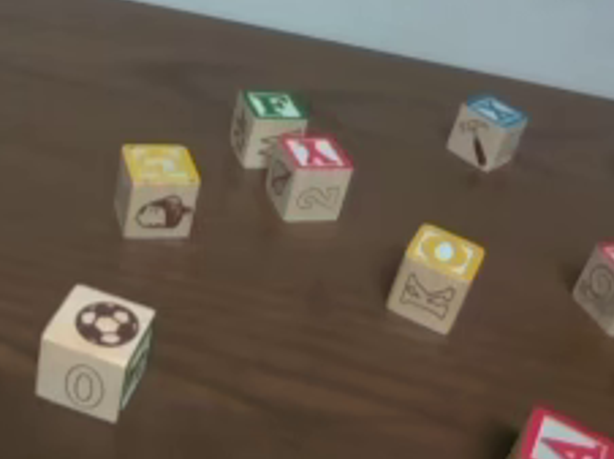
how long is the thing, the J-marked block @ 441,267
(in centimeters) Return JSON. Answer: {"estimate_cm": 4.1}
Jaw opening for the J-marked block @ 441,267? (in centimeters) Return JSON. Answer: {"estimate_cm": 2.8}
